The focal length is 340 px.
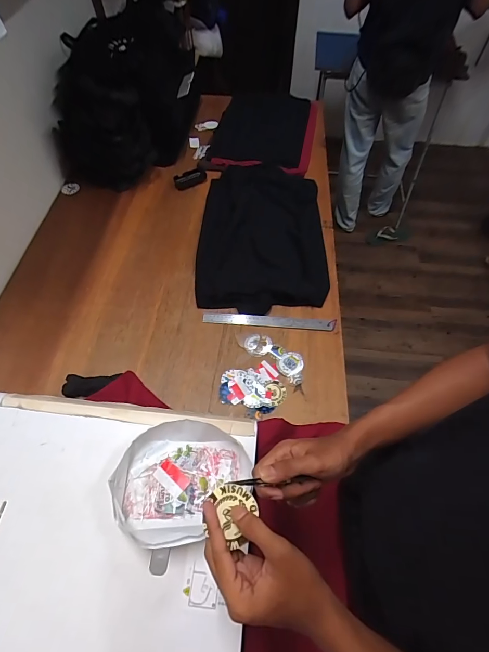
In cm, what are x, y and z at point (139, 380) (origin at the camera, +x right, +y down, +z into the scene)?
(-23.8, 12.5, 77.5)

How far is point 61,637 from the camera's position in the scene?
0.427 meters

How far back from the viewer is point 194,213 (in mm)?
1082

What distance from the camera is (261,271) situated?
921 mm

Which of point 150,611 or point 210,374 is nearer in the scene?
point 150,611

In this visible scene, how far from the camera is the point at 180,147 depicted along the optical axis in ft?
3.911

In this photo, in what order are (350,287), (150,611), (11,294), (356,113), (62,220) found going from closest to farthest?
(150,611) < (11,294) < (62,220) < (356,113) < (350,287)

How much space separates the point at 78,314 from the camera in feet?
2.898

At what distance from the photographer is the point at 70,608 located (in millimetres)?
443

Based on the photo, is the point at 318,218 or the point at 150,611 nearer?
the point at 150,611

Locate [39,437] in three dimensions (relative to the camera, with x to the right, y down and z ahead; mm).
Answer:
(-329, 178, 548)

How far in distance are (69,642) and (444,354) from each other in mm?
1827

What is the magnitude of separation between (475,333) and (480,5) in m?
1.471

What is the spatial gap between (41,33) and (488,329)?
7.392 feet

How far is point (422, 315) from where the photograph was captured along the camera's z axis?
6.152 feet

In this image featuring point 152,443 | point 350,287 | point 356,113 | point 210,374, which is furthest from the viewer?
point 350,287

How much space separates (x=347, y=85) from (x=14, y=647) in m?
2.286

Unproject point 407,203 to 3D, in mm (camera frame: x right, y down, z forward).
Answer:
(1064, -802, 2226)

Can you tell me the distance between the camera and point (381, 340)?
1775 mm

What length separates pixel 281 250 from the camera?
0.981 m

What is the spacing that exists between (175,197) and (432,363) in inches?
56.55

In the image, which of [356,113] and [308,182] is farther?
[356,113]

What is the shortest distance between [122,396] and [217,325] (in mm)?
279
